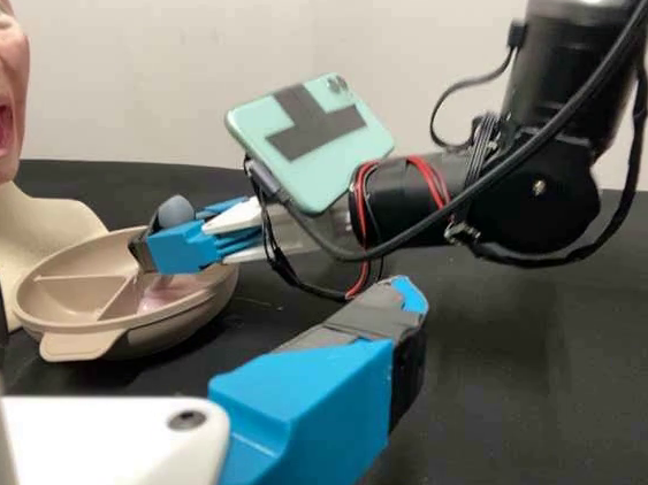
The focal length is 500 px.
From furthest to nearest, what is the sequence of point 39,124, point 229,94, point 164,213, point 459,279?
point 39,124
point 229,94
point 459,279
point 164,213

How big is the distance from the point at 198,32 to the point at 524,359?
0.618 meters

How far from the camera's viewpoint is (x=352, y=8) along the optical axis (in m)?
0.655

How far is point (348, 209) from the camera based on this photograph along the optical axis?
0.321 m

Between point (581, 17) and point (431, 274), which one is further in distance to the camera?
point (431, 274)

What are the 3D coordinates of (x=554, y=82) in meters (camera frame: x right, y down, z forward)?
(0.118, -0.083, 0.257)

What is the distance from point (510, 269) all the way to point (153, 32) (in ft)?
1.990

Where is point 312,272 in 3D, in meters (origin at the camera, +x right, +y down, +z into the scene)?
(-0.012, 0.031, 0.505)

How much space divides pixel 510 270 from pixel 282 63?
427 mm

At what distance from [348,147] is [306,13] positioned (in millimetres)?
401

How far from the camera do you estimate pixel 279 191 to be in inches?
11.79

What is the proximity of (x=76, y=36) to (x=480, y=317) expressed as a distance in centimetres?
74.4

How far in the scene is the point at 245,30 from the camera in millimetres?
703

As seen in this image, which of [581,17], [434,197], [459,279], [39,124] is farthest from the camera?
[39,124]

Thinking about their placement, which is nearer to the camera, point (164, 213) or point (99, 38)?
point (164, 213)

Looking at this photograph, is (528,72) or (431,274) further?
(431,274)

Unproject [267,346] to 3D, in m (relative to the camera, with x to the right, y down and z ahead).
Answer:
(-0.046, 0.085, 0.410)

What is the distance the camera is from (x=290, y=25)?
0.679 m

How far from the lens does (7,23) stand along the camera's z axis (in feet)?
1.246

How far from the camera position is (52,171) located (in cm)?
83.2

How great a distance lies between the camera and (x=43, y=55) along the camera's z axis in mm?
832

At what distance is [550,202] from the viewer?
272mm

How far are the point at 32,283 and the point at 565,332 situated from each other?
437mm
